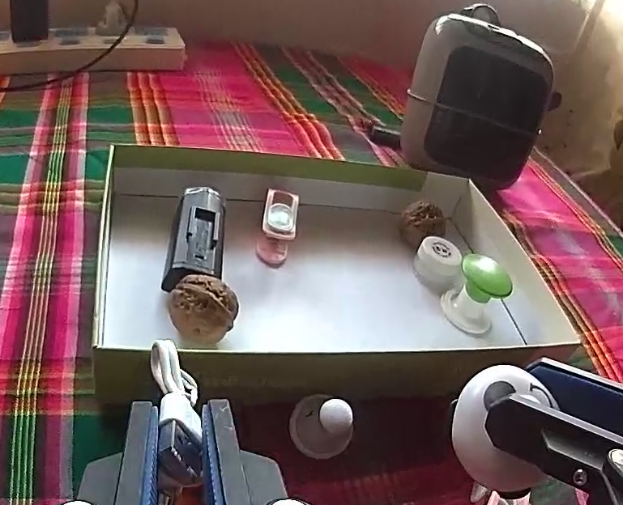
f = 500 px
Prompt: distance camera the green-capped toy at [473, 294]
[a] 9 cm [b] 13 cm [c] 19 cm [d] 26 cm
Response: d

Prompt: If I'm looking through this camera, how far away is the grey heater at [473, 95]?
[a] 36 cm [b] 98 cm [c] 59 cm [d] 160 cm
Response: a

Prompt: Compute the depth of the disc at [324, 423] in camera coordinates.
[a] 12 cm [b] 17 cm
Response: b

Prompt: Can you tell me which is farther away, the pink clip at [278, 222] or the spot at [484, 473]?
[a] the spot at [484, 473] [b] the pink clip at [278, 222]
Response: b

